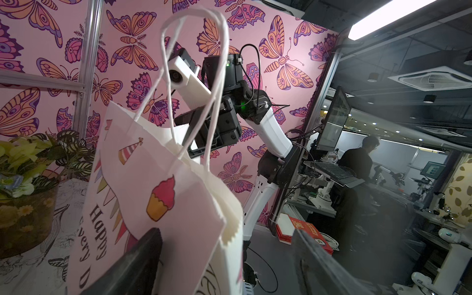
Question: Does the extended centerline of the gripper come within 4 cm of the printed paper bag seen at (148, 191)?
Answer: no

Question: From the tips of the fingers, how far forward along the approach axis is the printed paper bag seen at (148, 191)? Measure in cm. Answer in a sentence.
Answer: The approach depth from the fingertips to the printed paper bag seen at (148, 191) is about 2.0 cm.

